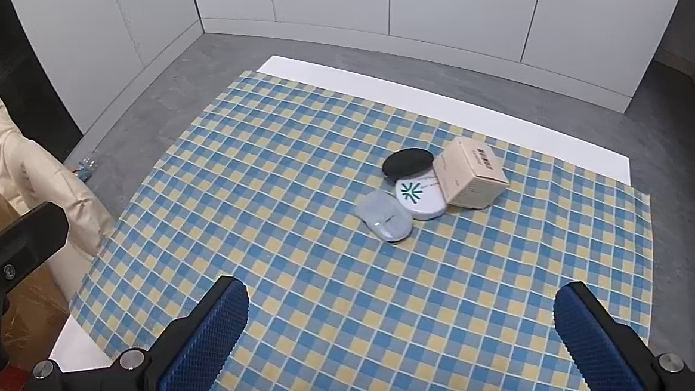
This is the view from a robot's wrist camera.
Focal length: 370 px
**Measure the beige cardboard box at [470, 175] to the blue-and-yellow checked cloth at [407, 385], straight line. (Unit: cm) A rough figure will do.**
about 19cm

**Estimate the distance between the camera and the blue-and-yellow checked cloth at [407, 385]. (Unit: cm) A rough figure will do.**
about 26cm

**In the real world, how wide is the beige cardboard box at [470, 175] in cm? A rough figure will do.**
about 7cm

**From this vantage point, how far off is the beige cardboard box at [470, 175] in cm? A rough figure will do.**
about 32cm

